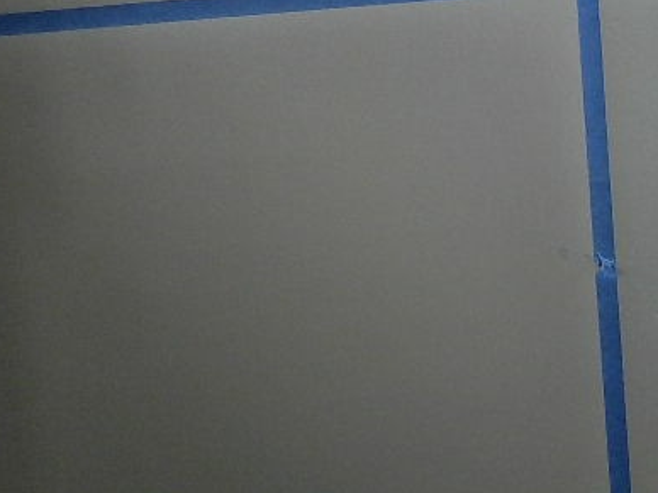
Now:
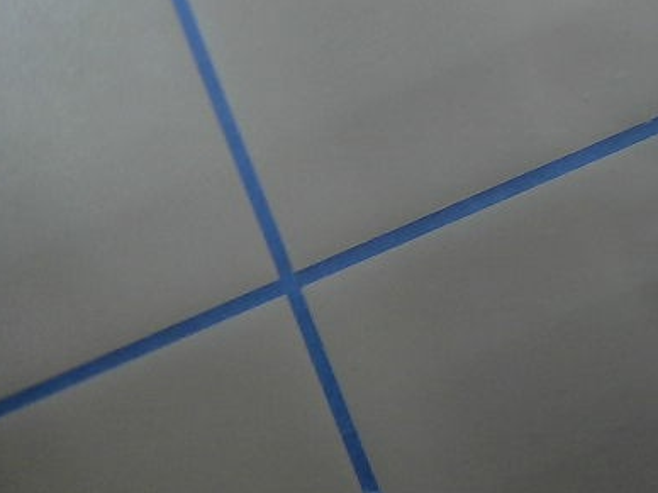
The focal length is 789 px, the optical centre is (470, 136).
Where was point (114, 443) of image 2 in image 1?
[302, 102]
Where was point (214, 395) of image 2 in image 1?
[446, 84]
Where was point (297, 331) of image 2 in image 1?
[576, 39]
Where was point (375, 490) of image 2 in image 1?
[610, 257]
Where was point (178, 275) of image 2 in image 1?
out of view
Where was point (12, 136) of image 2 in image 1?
out of view
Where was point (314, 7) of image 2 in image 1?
out of view
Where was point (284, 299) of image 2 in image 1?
out of view
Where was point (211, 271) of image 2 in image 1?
out of view
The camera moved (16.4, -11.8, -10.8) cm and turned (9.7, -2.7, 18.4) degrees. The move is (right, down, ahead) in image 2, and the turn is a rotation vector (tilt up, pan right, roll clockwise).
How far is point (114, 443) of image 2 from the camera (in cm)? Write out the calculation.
Match in image 1: (302, 102)
Lens distortion: small
Without the rotation = (302, 102) rotated by (-9.7, 2.7, -18.4) degrees = (357, 283)
Shift in x = 357 - 114 = 243 px
Pixels from centre = 357 - 470 = -113 px
Depth = (focal length * move right - pixels from centre * move ahead) / shift = (789 * 16.4 - (-113) * (-10.8)) / 243 = (12939.6 - 1220.4) / 243 = 11719.2 / 243 = 48.2 cm
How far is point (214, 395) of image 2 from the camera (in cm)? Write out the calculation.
Match in image 1: (446, 84)
Lens distortion: small
Without the rotation = (446, 84) rotated by (-9.7, 2.7, -18.4) degrees = (489, 220)
Shift in x = 489 - 214 = 275 px
Pixels from centre = 489 - 470 = 19 px
Depth = (focal length * move right - pixels from centre * move ahead) / shift = (789 * 16.4 - 19 * (-10.8)) / 275 = (12939.6 - (-205.2)) / 275 = 13144.8 / 275 = 47.8 cm
